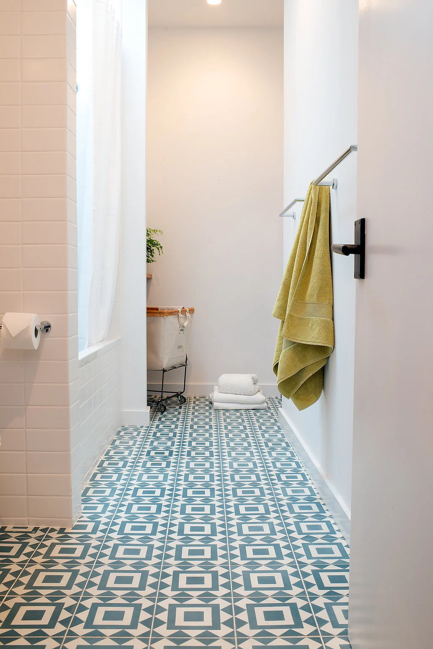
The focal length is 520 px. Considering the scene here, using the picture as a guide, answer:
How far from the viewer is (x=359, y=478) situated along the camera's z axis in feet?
3.84

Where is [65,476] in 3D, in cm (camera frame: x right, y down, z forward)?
(-53, 53, 182)

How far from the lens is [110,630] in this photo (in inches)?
50.1

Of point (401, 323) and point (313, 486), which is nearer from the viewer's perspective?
point (401, 323)

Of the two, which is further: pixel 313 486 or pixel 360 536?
pixel 313 486

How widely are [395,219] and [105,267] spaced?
1958 mm

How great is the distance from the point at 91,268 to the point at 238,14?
2.41 meters

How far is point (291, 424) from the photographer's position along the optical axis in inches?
114

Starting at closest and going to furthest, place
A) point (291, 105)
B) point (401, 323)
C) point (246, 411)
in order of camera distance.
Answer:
point (401, 323)
point (291, 105)
point (246, 411)

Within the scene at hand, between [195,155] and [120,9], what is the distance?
3.73 feet

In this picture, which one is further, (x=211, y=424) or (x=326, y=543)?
(x=211, y=424)

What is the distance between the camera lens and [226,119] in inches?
154

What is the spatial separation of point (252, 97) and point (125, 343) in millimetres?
2133

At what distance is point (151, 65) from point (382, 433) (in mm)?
3693

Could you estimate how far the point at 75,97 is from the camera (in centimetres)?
187

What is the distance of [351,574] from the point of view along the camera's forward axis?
1.22 m

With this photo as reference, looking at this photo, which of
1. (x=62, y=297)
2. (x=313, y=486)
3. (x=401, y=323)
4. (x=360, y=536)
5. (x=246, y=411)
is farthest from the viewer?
(x=246, y=411)

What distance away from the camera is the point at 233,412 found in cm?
353

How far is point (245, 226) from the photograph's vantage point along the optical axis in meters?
3.97

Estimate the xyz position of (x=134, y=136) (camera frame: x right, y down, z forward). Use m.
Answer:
(-0.49, -1.12, 3.10)

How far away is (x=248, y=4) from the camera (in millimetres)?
3562

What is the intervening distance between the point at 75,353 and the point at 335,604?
3.84ft

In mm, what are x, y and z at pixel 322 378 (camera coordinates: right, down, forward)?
(442, 223, 2164)
